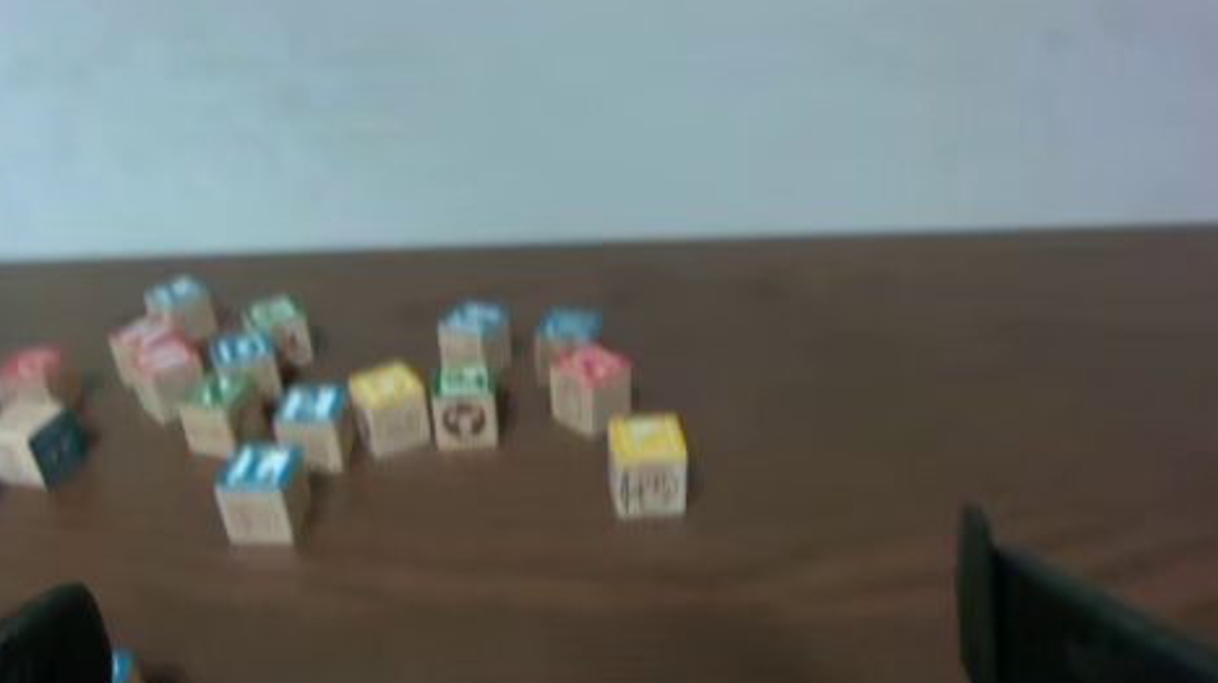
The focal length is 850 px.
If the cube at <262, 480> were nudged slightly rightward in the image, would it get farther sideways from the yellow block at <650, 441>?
no

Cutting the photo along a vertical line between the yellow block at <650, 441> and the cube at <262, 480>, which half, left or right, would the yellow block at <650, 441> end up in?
right

